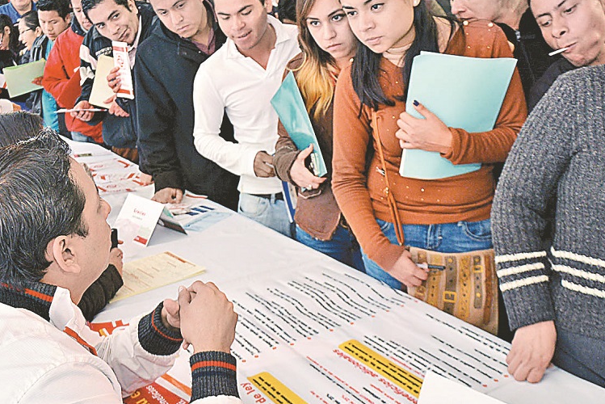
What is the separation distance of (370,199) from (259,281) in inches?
13.9

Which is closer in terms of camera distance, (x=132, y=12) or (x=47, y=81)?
(x=132, y=12)

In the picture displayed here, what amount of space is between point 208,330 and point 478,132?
0.86 metres

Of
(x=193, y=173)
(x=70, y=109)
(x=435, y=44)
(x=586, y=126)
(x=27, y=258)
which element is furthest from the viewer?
(x=70, y=109)

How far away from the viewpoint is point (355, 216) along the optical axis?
62.7 inches

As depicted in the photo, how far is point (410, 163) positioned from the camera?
4.96 feet

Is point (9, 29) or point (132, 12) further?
point (9, 29)

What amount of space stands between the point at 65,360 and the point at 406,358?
697mm

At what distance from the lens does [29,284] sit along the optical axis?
87 centimetres

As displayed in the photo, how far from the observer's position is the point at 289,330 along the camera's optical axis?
137cm

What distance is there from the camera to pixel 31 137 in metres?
0.96

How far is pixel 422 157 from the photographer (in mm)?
1502

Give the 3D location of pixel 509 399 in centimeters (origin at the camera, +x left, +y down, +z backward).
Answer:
(-35, 34, -112)

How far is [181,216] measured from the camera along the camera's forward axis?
2182 millimetres

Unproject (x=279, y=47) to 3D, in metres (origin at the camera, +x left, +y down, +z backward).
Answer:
(0.08, -0.54, -2.20)

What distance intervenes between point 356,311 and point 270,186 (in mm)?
832

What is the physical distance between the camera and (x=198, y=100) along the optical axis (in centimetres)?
222

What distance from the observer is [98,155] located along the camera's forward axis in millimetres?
3162

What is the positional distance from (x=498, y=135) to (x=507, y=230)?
373mm

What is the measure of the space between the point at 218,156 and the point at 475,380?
125 centimetres

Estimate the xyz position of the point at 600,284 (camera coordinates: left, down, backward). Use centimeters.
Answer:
(-52, 14, -115)

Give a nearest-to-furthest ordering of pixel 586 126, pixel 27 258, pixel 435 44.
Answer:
pixel 27 258
pixel 586 126
pixel 435 44

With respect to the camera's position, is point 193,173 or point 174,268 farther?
point 193,173
